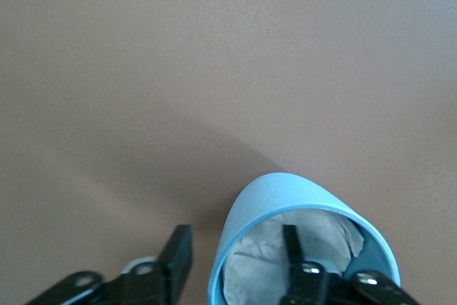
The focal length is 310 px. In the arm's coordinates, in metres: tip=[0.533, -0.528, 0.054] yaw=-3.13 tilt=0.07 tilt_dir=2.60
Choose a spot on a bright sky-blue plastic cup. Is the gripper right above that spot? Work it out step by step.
Bright sky-blue plastic cup: pixel (275, 193)
Going straight down, the gripper lands at: (236, 242)
Gap right in the image ≈ 0.021 m
Gap up in the image ≈ 0.027 m
Image right, in the arm's axes = (cos(yaw), sin(yaw)) = (cos(-3.13), sin(-3.13)) = (-1.000, -0.012)
Image up, in the arm's axes = (-sin(yaw), cos(yaw)) = (0.012, -1.000)
Move = gap right × image right + gap up × image up = 0.021 × (-1.000, -0.012) + 0.027 × (0.012, -1.000) = (-0.021, -0.027) m
Target = tip + move = (0.533, -0.528) + (-0.021, -0.027) = (0.512, -0.555) m
Distance to move = √((-0.021)² + (-0.027)²) = 0.034 m
Lined up (within 0.02 m)? 0.034 ≥ 0.02, so no
